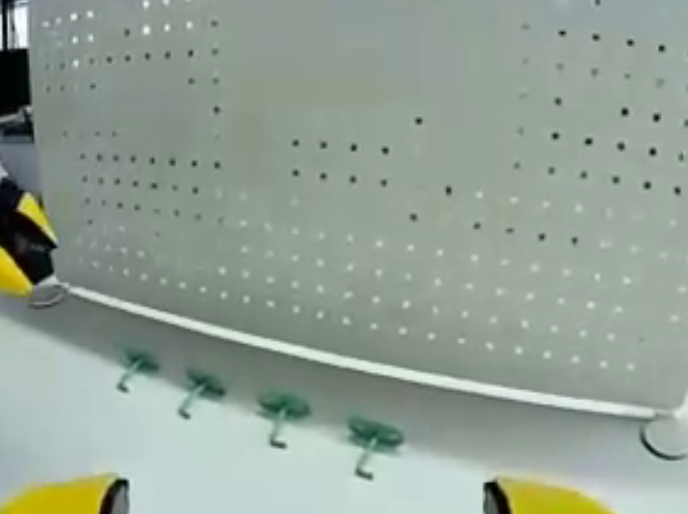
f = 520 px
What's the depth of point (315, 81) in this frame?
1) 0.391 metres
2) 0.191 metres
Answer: 1) 0.391 metres
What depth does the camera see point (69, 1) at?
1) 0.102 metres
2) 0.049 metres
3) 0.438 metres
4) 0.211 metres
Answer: 3) 0.438 metres
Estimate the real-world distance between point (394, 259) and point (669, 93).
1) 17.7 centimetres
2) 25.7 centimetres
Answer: 2) 25.7 centimetres
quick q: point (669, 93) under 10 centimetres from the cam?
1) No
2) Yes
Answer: 1) No
